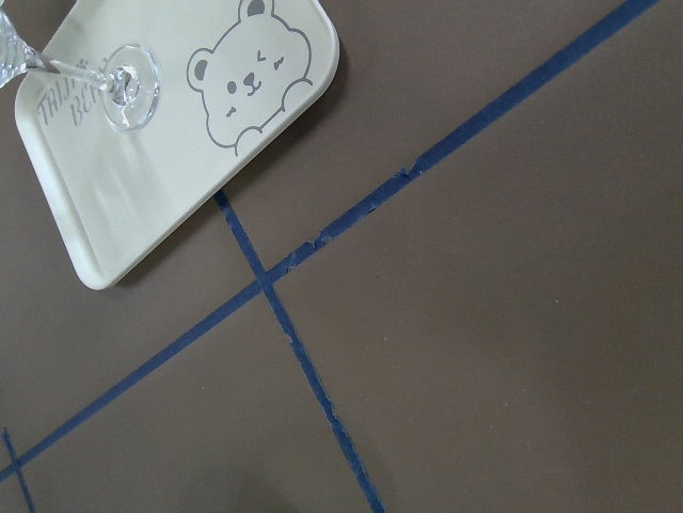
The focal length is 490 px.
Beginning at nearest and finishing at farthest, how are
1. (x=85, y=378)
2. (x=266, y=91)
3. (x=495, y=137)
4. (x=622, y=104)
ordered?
(x=622, y=104)
(x=495, y=137)
(x=266, y=91)
(x=85, y=378)

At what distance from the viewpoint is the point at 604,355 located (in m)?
0.253

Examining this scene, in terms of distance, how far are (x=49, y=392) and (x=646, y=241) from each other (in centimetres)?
52.6

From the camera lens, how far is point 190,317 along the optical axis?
0.392 metres

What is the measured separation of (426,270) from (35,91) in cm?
41.7

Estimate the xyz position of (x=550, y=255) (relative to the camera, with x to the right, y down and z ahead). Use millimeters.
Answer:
(110, 1, 263)

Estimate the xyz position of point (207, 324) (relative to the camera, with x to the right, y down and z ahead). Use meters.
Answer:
(-0.105, 0.054, 0.383)

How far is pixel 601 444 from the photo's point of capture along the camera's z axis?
0.255 metres

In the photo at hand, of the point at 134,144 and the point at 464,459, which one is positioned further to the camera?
the point at 134,144

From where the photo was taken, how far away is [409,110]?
29.6 cm

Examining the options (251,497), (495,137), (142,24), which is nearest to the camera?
(495,137)

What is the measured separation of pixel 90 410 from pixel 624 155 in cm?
47.5

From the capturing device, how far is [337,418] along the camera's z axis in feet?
1.084

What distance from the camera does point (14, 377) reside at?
0.520 meters

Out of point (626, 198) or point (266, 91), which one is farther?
point (266, 91)

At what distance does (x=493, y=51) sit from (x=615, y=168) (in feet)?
0.296

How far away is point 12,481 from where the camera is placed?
53.2cm

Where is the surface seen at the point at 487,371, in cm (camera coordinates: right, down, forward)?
(8.2, 6.6, 28.1)

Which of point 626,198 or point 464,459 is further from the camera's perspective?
point 464,459

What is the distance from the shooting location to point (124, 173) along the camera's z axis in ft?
1.373

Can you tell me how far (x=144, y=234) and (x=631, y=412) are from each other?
0.362 metres

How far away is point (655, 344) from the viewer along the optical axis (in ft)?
0.793

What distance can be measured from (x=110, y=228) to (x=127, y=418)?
6.60 inches
